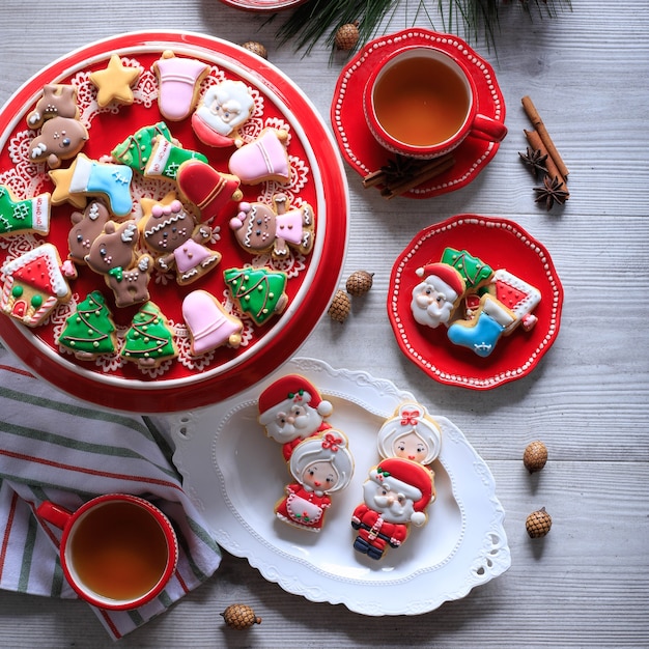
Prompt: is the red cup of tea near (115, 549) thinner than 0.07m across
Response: no

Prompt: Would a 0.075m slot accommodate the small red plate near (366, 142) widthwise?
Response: no

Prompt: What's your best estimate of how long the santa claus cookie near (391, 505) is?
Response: 0.092m

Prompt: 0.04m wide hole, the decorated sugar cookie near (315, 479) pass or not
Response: no

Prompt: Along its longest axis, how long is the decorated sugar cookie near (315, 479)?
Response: 0.093m

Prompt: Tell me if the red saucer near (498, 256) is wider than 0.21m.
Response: no

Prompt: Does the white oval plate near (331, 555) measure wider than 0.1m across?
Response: yes

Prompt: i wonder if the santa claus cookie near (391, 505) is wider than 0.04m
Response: yes

